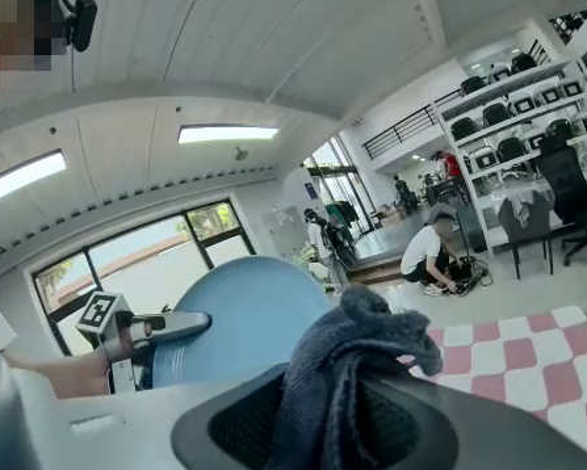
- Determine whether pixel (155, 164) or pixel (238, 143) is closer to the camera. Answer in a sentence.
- Of pixel (155, 164) and pixel (238, 143), nearest the camera position is pixel (155, 164).
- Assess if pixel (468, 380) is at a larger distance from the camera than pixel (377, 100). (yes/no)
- no
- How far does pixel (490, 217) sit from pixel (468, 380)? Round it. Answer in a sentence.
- Taking depth into account, pixel (468, 380) and pixel (490, 217) are 283 cm apart.
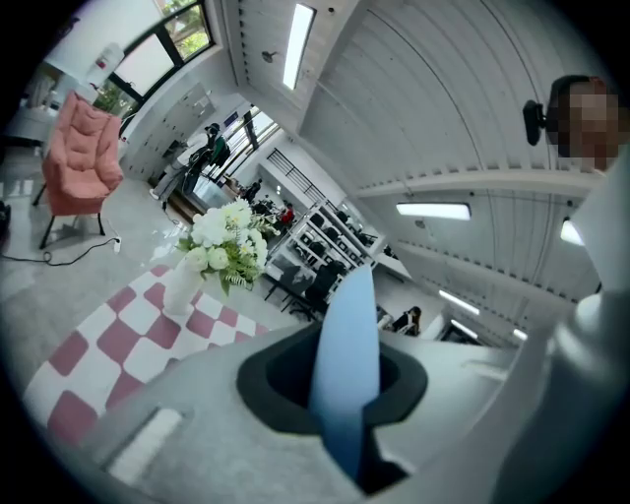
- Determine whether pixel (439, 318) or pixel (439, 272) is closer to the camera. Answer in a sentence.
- Of pixel (439, 318) and pixel (439, 272), nearest the camera position is pixel (439, 272).
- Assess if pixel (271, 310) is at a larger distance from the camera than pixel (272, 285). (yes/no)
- no
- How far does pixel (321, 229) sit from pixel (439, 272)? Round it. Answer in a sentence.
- Taking depth into account, pixel (439, 272) and pixel (321, 229) are 342 cm apart.
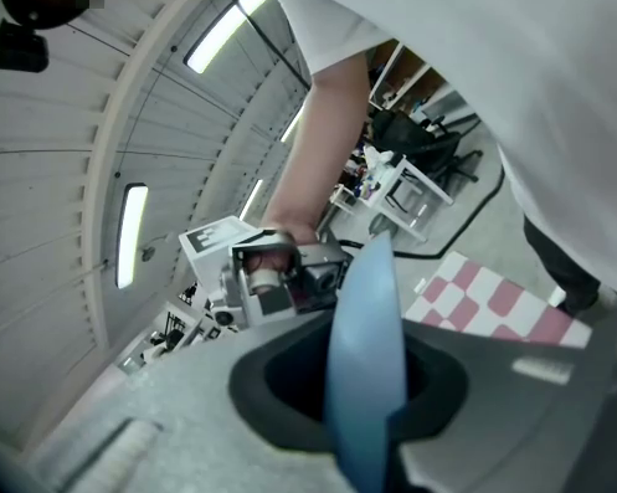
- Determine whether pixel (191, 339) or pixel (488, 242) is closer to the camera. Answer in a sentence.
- Of pixel (191, 339) and pixel (488, 242), nearest the camera position is pixel (488, 242).
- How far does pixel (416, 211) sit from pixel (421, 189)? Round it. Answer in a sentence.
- Taking depth into account, pixel (421, 189) and pixel (416, 211) are 46 cm apart.
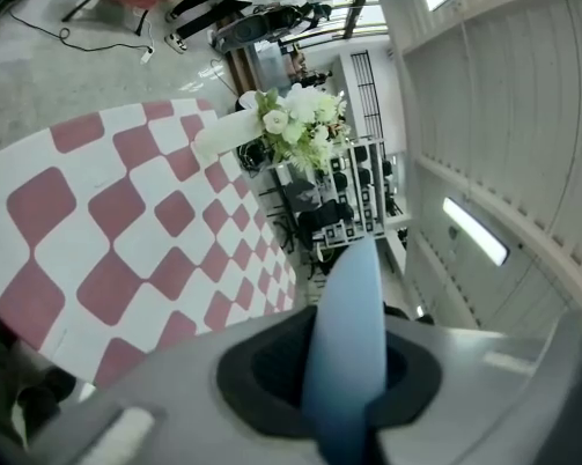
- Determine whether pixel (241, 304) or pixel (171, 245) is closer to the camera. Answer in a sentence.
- Of pixel (241, 304) and pixel (171, 245), nearest the camera position is pixel (171, 245).
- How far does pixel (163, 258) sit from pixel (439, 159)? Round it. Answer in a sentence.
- Taking depth into account, pixel (439, 159) and pixel (163, 258) are 364 cm apart.
